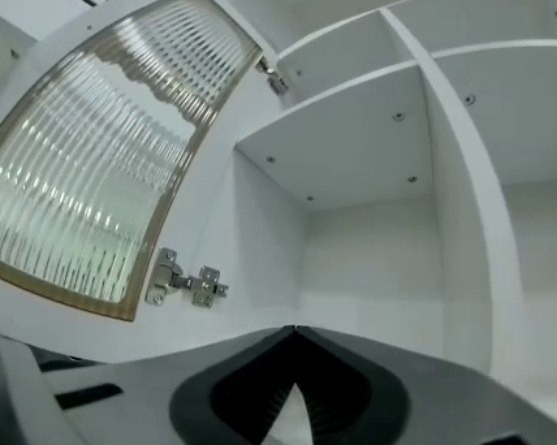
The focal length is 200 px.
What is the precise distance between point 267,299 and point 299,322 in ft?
0.343

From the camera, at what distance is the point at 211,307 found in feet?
0.791

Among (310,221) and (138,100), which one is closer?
(138,100)

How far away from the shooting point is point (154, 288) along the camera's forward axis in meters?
0.190

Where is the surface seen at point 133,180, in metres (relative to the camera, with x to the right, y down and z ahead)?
(-0.161, -0.048, 0.193)

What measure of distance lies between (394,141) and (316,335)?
0.852ft

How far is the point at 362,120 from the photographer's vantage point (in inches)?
8.63

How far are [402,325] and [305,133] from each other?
0.331 meters

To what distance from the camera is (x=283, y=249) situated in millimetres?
376

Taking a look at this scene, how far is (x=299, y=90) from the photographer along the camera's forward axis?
0.501m

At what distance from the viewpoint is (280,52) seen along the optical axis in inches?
17.27

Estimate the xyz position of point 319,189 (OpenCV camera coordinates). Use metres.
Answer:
(0.080, -0.066, 0.379)

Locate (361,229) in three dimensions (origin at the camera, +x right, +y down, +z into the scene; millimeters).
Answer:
(164, 13, 369)

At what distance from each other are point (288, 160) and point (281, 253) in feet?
0.555

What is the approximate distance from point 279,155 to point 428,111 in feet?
0.723

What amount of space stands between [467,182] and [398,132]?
0.162m

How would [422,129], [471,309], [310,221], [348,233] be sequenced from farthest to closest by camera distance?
[310,221], [348,233], [422,129], [471,309]

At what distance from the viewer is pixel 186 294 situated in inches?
8.61

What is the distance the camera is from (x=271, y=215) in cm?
36.4

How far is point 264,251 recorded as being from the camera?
33.8 cm

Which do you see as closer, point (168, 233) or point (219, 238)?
point (168, 233)

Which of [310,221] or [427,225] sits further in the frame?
[310,221]

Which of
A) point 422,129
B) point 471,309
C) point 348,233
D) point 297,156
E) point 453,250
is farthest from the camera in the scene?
point 348,233
